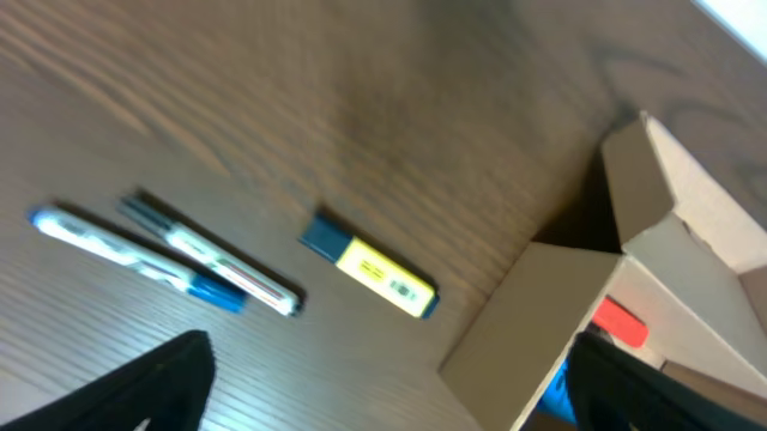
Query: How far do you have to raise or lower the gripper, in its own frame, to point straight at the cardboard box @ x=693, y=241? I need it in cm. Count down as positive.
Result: +9.5
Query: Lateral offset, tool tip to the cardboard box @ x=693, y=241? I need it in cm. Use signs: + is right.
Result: +26.8
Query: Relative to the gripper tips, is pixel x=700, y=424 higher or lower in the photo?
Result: lower
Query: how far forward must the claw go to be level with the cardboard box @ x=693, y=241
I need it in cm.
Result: 22.2
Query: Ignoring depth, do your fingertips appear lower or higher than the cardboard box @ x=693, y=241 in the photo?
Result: lower
